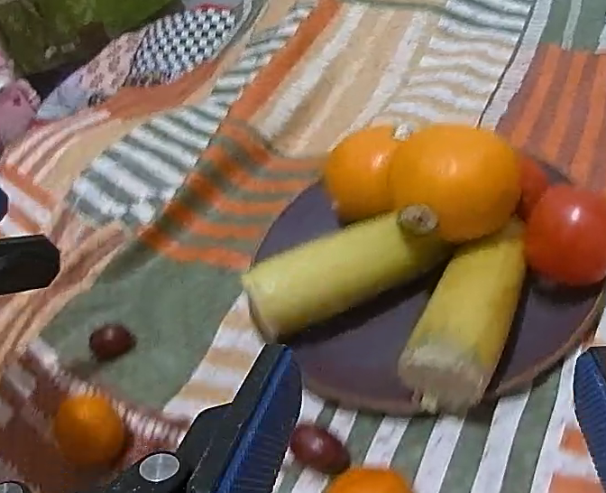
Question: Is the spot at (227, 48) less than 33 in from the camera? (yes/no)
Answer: Yes.

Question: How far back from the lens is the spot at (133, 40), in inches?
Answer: Approximately 40.7 in.

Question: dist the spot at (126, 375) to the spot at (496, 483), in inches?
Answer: Approximately 8.1 in.

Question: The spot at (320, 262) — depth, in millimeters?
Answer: Approximately 268 mm.

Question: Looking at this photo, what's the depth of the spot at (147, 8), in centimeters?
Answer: Approximately 153.4 cm.

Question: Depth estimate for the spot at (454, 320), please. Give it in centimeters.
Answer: Approximately 21.1 cm.

